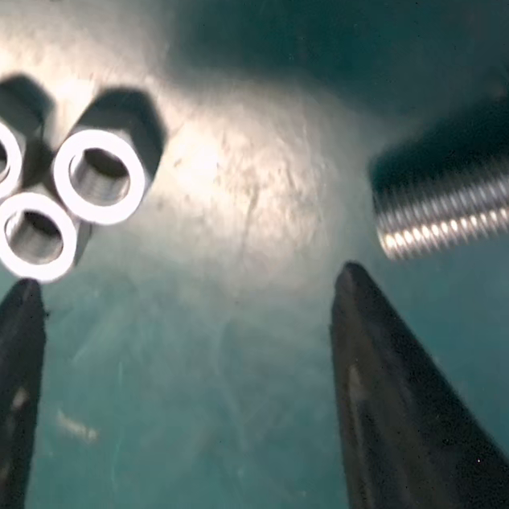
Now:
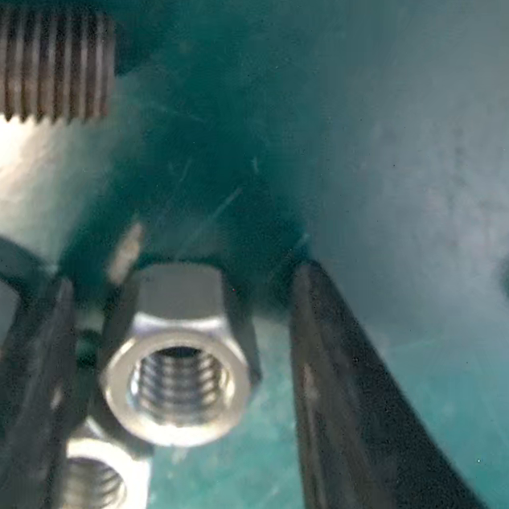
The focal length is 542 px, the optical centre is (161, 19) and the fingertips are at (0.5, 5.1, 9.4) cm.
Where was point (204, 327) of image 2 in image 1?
[115, 137]
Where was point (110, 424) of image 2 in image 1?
[53, 191]
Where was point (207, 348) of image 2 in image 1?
[115, 152]
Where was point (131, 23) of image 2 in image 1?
out of view
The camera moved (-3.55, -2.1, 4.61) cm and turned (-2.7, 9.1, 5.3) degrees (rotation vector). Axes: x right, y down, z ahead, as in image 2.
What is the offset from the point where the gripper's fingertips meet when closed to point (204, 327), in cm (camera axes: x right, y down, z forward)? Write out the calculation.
Same point in image 1: (115, 137)
Lens distortion: small
Without the rotation = (115, 137) rotated by (2.7, -9.1, -5.3) degrees = (38, 121)
Shift in y = 121 - 327 = -206 px
Pixels from centre = 121 - 19 = 102 px
Depth = (focal length * move down - pixels from centre * move ahead) / shift = (542 * (-2.1) - 102 * 4.61) / (-206) = (-1138.2 - 470.22) / (-206) = -1608.42 / (-206) = 7.8 cm
Right of the camera: about 0.6 cm
Down from the camera: about 4.2 cm
From the fingertips = (right, down, depth) - fingertips = (0.6, 4.2, 7.8) - (0.5, 5.1, 9.4) = (0.1, -0.9, -1.6) cm
Would the fingertips close on that exact spot? maybe
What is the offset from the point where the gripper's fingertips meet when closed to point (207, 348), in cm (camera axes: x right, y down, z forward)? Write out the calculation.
Same point in image 1: (115, 152)
Lens distortion: small
Without the rotation = (115, 152) rotated by (2.7, -9.1, -5.3) degrees = (39, 136)
Shift in y = 136 - 348 = -212 px
Pixels from centre = 136 - 19 = 117 px
Depth = (focal length * move down - pixels from centre * move ahead) / shift = (542 * (-2.1) - 117 * 4.61) / (-212) = (-1138.2 - 539.37) / (-212) = -1677.57 / (-212) = 7.9 cm
Right of the camera: about 0.7 cm
Down from the camera: about 4.5 cm
From the fingertips = (right, down, depth) - fingertips = (0.7, 4.5, 7.9) - (0.5, 5.1, 9.4) = (0.2, -0.6, -1.5) cm
Would the fingertips close on that exact spot? maybe
